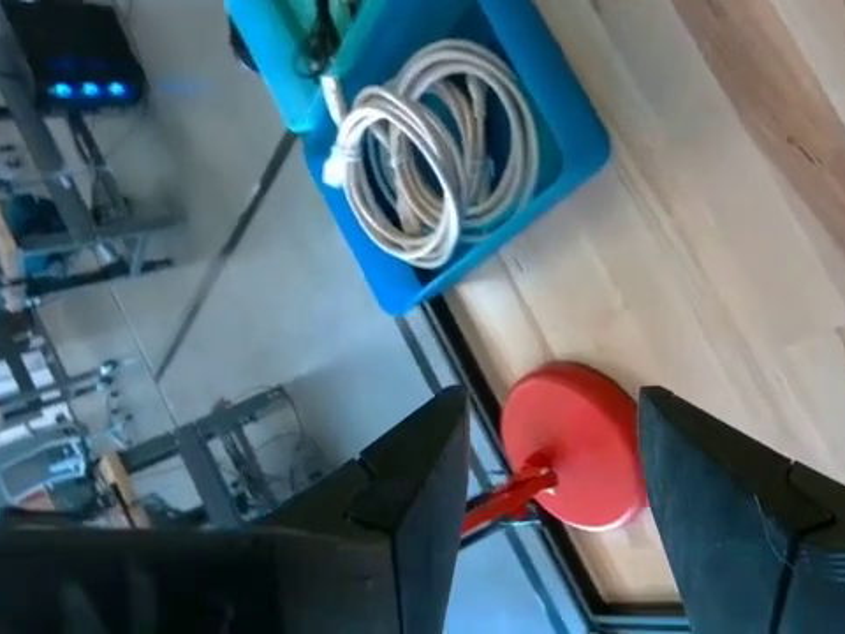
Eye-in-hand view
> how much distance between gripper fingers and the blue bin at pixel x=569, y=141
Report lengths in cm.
27.6 cm.
